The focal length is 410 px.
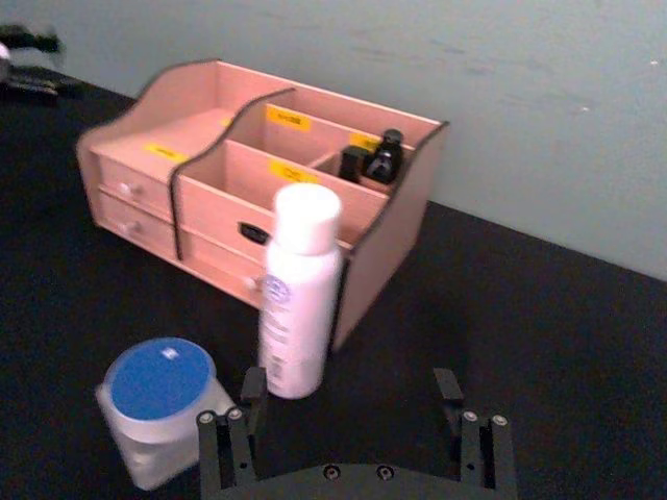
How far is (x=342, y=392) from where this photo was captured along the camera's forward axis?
11.51 inches

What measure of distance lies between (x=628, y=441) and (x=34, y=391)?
1.338ft

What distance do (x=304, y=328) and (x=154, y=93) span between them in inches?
12.15

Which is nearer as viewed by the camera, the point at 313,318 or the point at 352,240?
the point at 313,318

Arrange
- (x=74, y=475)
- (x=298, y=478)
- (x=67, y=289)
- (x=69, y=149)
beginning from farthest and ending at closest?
(x=69, y=149) > (x=67, y=289) > (x=74, y=475) > (x=298, y=478)

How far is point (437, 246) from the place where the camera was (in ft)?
1.51

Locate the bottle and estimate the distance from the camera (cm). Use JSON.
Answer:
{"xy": [297, 308], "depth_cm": 23.1}

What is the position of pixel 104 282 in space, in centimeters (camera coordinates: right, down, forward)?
(-19.2, 2.8, 34.8)

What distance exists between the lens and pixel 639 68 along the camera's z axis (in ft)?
1.27

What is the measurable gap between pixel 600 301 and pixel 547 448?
205 millimetres

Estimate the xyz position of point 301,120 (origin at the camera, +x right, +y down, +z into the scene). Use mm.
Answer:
(-27, -122, 384)

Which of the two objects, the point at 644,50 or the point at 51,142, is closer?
the point at 644,50

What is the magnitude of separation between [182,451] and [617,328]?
390 mm

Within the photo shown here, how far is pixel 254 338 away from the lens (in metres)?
0.32

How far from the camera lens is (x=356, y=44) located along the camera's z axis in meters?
0.50

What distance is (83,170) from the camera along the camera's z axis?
372 millimetres

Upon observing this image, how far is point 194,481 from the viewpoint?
23.3cm

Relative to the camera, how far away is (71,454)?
23.6 centimetres
